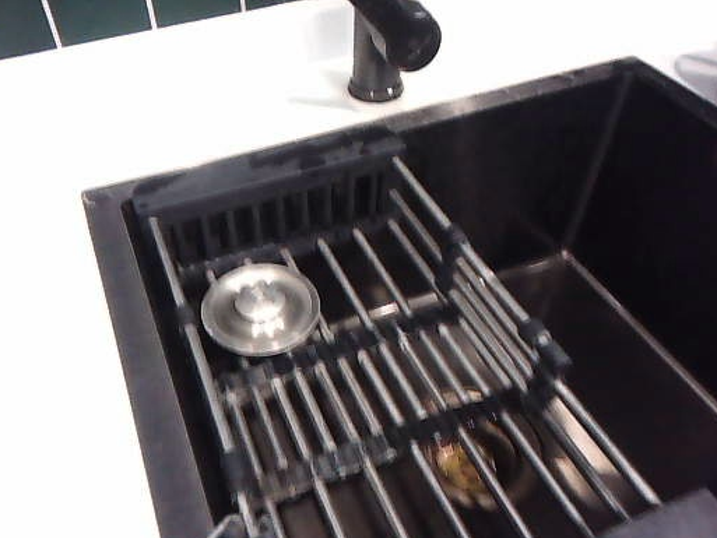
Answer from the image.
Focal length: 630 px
Prompt: If y increases upward from the bottom of the image, is the y of the round shiny metal drain fitting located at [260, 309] minus the y of the faucet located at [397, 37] positive or negative?
Response: Negative

Prompt: To move the view from the faucet over to the round shiny metal drain fitting, should the frame pan left or right?
Response: Left

Prompt: If the photo were rotated 180 degrees, would the round shiny metal drain fitting be to the right or left of the faucet?
Response: Right

Prompt: If someone viewed this photo upside down, would the faucet look lower than the round shiny metal drain fitting to them?
Response: Yes

